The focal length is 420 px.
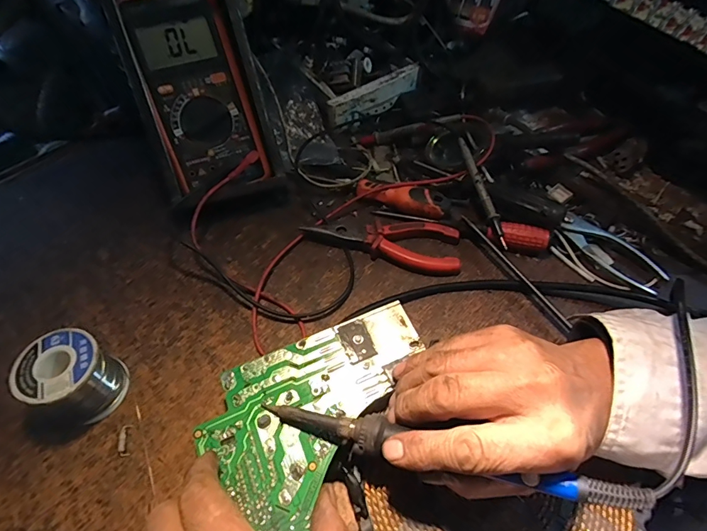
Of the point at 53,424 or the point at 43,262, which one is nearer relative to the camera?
the point at 53,424

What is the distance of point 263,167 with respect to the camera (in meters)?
0.413

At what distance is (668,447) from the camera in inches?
9.47

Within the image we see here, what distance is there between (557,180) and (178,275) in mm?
386

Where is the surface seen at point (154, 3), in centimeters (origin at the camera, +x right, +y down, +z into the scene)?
(-17.3, -22.8, 36.7)

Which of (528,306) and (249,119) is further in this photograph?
(249,119)

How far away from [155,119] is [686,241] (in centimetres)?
49.3

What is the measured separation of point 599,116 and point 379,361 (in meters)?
0.385

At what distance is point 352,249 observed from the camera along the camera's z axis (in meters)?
0.395

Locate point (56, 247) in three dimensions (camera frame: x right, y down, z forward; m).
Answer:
(-0.280, -0.017, 0.400)

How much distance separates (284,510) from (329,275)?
0.190m

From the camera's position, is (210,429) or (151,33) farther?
(151,33)

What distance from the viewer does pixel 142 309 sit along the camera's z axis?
0.362m

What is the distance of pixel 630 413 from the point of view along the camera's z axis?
0.237 m

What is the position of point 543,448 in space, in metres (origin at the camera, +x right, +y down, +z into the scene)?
(0.091, 0.087, 0.196)

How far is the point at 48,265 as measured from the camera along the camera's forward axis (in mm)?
389

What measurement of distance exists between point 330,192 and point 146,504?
305 millimetres

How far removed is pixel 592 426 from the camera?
0.716 feet

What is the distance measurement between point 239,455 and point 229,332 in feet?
0.358

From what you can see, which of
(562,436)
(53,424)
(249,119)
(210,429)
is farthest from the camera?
(249,119)

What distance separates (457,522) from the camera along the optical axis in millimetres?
255

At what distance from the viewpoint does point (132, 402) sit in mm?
315

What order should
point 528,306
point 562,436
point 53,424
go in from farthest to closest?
point 528,306, point 53,424, point 562,436
